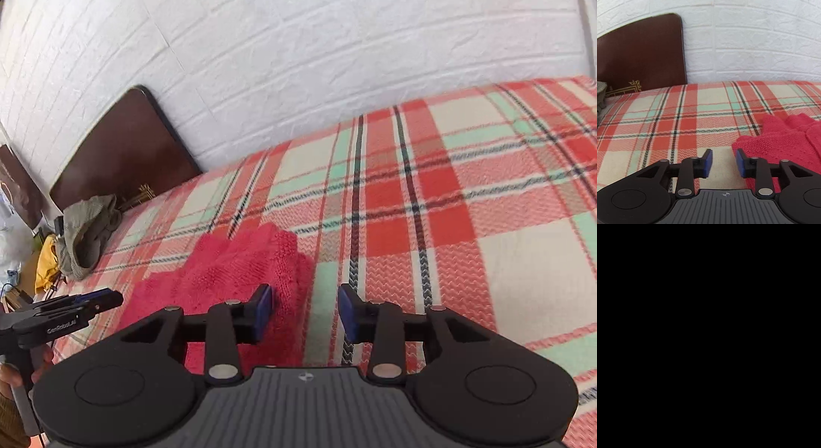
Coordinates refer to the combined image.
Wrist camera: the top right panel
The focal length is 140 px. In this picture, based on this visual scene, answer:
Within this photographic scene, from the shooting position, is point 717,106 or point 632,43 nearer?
point 717,106

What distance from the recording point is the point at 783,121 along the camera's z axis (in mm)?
251

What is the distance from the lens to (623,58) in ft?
1.261

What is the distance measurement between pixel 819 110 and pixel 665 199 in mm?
377

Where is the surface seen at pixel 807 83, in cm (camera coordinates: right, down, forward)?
(34.8, -10.7, 39.3)

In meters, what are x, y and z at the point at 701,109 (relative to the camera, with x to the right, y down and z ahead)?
(-0.016, -0.005, 0.313)

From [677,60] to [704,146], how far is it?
0.985ft

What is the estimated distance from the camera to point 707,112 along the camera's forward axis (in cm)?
30.4

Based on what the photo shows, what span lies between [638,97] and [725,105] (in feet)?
0.922

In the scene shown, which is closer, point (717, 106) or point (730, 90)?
point (717, 106)

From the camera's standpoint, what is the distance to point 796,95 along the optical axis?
33.0 centimetres

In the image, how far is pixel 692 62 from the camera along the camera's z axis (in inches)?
16.98

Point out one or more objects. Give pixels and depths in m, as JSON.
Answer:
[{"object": "brown headboard", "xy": [631, 56], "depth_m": 0.384}, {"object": "plaid blanket", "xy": [682, 123], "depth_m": 0.280}, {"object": "red knitted cardigan", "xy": [802, 146], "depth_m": 0.176}]

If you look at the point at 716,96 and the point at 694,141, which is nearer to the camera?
the point at 694,141

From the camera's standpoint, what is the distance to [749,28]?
36.9 cm

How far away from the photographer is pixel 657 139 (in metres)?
0.247

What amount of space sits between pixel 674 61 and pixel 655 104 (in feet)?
0.500

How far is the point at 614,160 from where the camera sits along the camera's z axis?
8.10 inches
